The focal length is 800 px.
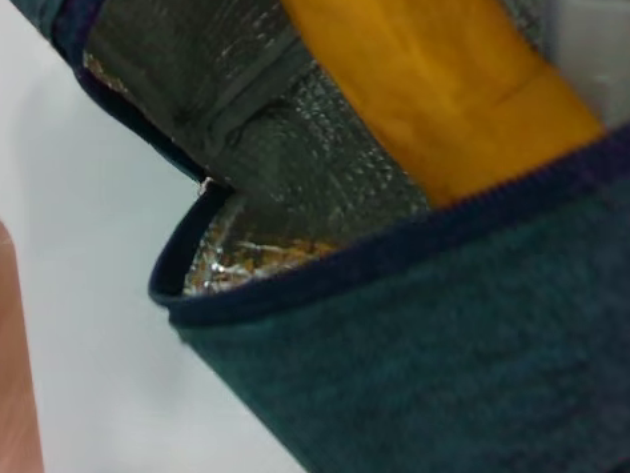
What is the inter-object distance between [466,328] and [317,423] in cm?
2.9

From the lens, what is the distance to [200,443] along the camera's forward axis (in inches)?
11.42

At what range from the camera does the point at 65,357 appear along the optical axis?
32.6 centimetres

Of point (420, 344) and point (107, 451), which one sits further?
point (107, 451)

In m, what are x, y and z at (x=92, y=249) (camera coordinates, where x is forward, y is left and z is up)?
(0.342, 0.092, -0.005)

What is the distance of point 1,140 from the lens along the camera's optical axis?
38.7 cm

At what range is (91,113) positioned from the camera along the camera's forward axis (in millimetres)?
373

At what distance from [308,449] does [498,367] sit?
34mm

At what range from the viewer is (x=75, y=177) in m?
0.361

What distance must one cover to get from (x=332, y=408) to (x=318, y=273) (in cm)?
2.2

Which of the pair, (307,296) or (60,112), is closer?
(307,296)

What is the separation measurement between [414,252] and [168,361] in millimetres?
224

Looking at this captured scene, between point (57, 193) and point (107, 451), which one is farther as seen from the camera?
point (57, 193)

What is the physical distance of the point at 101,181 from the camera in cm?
35.4

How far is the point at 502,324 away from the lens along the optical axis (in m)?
0.101

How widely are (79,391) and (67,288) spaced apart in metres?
0.045

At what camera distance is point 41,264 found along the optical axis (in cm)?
34.9

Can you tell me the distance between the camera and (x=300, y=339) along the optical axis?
0.109 meters

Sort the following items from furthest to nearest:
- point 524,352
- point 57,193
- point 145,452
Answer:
point 57,193 > point 145,452 > point 524,352

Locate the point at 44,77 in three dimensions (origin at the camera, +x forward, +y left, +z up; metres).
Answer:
(0.394, 0.129, 0.076)

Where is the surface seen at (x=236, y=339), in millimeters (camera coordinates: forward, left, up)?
(114, 11, -14)

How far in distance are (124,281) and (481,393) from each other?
243mm

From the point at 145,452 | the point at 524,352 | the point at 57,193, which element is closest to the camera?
the point at 524,352
